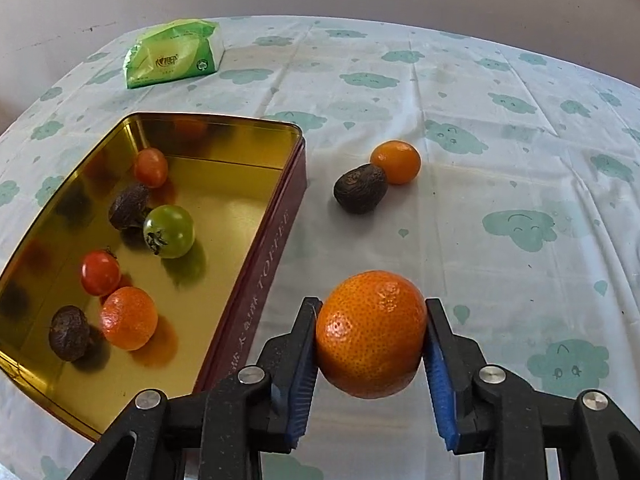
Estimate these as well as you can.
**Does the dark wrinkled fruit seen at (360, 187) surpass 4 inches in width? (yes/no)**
No

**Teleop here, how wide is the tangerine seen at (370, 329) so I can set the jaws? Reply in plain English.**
In reality, the tangerine seen at (370, 329) is 1.2 inches wide.

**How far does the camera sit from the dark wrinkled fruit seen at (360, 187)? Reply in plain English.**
The depth of the dark wrinkled fruit seen at (360, 187) is 9.6 inches.

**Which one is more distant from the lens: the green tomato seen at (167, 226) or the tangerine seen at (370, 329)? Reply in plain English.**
Of the green tomato seen at (167, 226) and the tangerine seen at (370, 329), the one with the larger depth is the green tomato.

